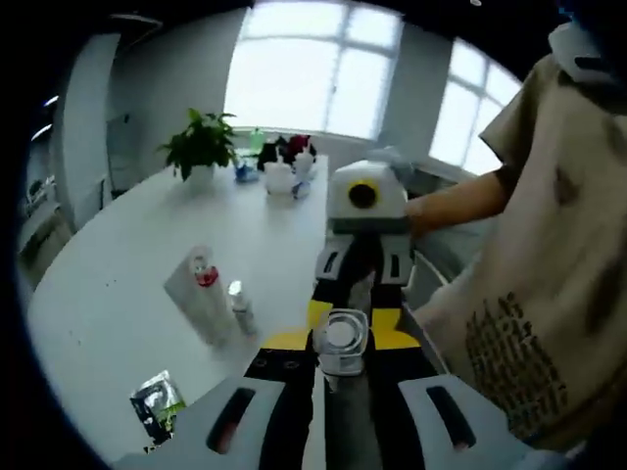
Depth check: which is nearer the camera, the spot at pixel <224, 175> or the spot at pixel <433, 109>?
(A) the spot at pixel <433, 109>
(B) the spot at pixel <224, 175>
(B)
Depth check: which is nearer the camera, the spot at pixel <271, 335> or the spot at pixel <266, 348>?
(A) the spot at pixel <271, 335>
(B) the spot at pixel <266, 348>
(B)
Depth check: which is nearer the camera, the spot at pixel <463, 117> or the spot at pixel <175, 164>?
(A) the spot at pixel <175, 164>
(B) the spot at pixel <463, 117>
(A)
